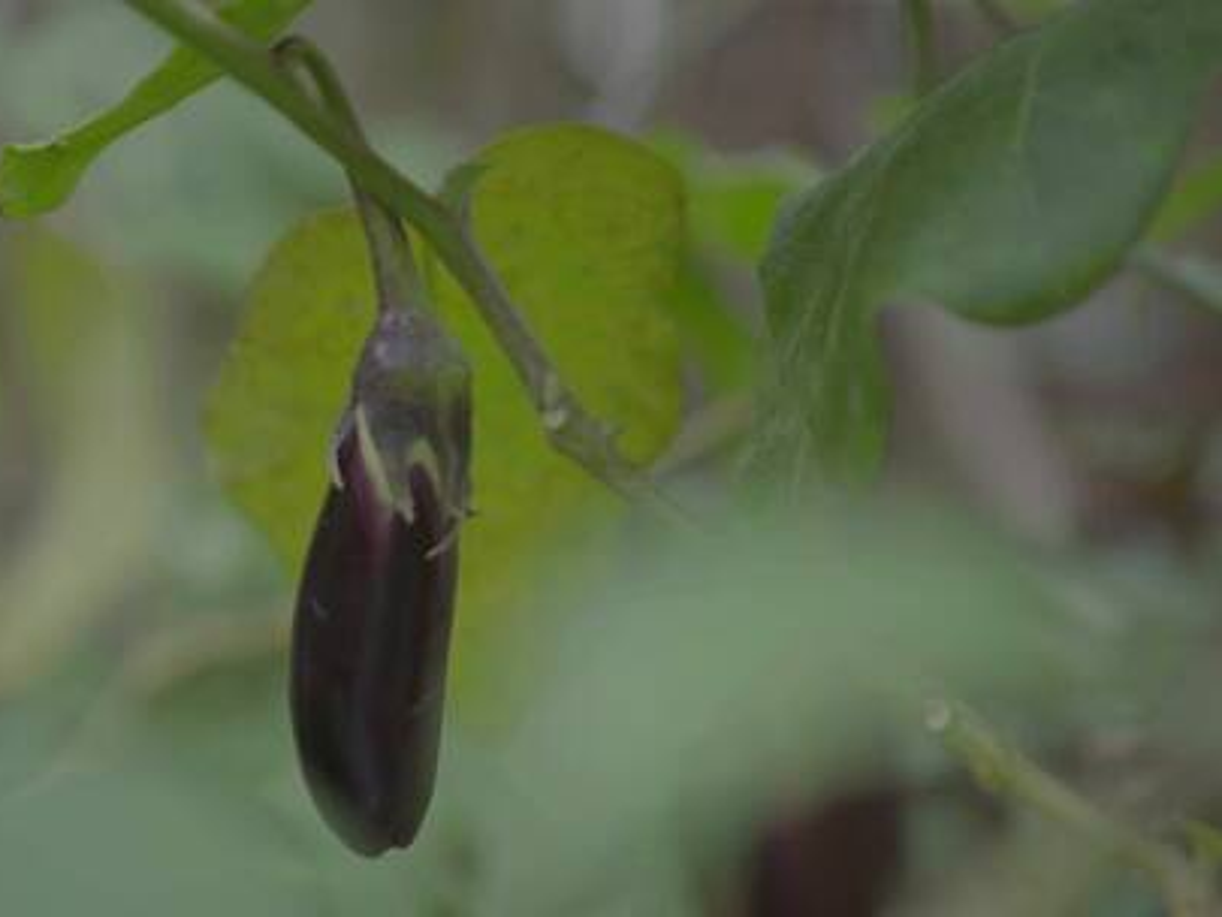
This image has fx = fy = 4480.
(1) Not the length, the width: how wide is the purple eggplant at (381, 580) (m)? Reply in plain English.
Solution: The breadth of the purple eggplant at (381, 580) is about 0.028 m.
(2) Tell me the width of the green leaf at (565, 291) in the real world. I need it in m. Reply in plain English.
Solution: A gripper closing on the green leaf at (565, 291) needs an opening of about 0.108 m.
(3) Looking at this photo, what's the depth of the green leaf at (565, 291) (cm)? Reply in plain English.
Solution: The camera is separated from the green leaf at (565, 291) by 94.3 cm.
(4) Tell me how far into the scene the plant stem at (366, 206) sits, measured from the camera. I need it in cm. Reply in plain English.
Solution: In this image, the depth of the plant stem at (366, 206) is roughly 83.0 cm.
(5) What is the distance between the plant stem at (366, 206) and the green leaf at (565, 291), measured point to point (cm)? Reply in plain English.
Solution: distance from the plant stem at (366, 206) to the green leaf at (565, 291) is roughly 12.1 cm
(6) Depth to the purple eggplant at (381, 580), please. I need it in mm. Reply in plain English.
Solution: The purple eggplant at (381, 580) lies at roughly 812 mm from the camera.
